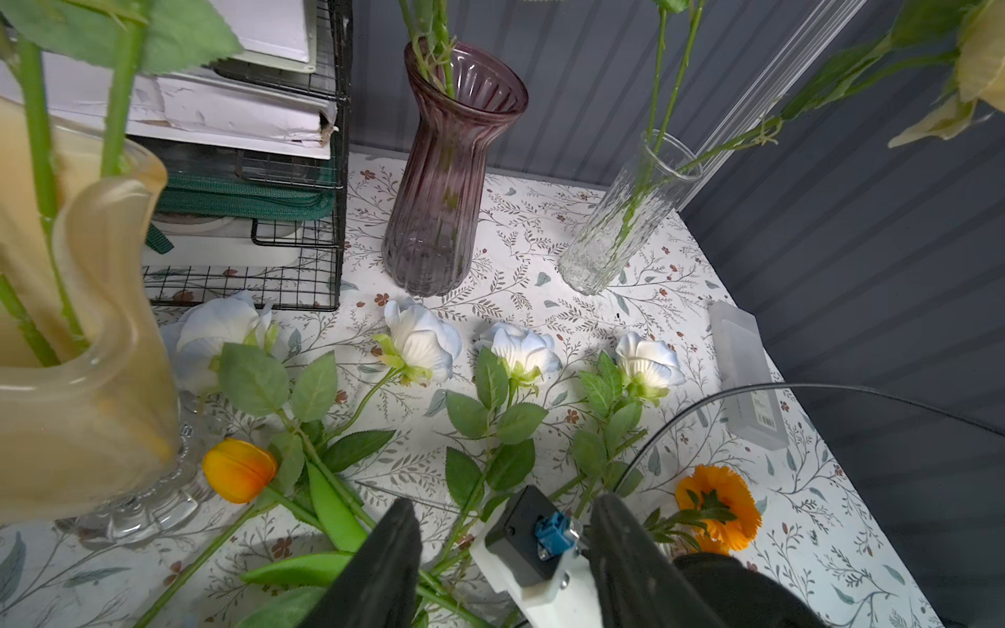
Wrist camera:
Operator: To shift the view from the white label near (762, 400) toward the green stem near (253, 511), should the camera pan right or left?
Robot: left
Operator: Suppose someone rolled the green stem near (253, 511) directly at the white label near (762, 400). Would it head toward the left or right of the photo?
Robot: right
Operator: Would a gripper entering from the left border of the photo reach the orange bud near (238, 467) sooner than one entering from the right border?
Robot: yes
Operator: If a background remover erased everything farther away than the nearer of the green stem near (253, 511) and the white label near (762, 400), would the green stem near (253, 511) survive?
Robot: yes
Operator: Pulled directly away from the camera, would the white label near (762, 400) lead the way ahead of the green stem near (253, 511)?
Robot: yes
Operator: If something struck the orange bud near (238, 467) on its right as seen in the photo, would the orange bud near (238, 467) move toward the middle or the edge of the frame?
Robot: the edge
